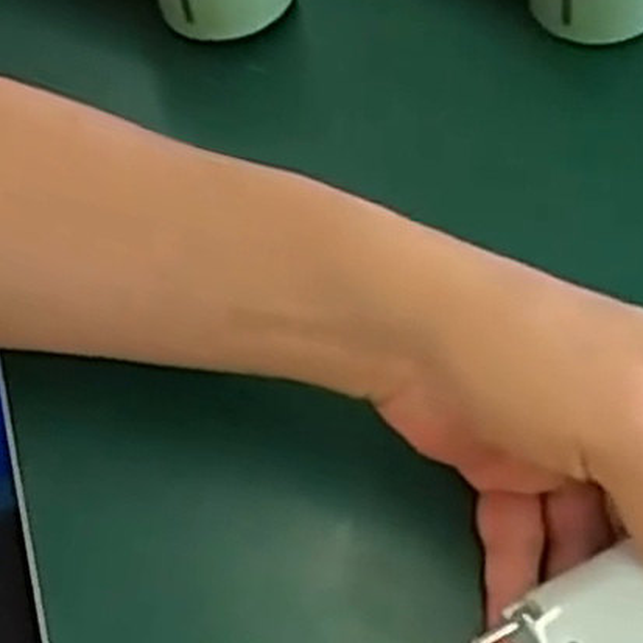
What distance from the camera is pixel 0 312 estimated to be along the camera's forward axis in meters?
0.383

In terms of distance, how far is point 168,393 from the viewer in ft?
1.345

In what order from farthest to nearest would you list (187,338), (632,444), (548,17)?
(548,17)
(187,338)
(632,444)

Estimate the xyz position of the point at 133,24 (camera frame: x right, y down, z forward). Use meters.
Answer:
(-0.087, -0.138, 0.524)

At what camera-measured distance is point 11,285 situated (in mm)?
370

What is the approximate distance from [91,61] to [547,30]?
0.211m

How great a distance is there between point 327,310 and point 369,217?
0.105 ft

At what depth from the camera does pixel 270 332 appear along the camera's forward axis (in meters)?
0.359

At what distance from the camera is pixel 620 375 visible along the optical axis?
328mm

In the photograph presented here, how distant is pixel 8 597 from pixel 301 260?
10.89 inches

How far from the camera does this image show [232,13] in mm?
499

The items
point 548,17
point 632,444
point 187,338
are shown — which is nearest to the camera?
point 632,444

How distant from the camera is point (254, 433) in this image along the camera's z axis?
40.8 centimetres

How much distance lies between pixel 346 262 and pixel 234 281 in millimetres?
34

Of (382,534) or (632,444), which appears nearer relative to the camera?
(632,444)

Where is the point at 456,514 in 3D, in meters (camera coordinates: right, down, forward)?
(0.045, 0.065, 0.395)

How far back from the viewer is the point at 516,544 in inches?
15.24

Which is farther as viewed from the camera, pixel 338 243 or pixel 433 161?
pixel 433 161

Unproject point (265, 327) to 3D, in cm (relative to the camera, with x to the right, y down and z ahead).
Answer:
(-1.8, 0.2, 35.7)

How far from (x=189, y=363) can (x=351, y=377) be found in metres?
0.057

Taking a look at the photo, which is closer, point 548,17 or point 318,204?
point 318,204

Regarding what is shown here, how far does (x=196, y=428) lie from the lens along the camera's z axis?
40.7 cm

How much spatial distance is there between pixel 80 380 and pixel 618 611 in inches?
7.66
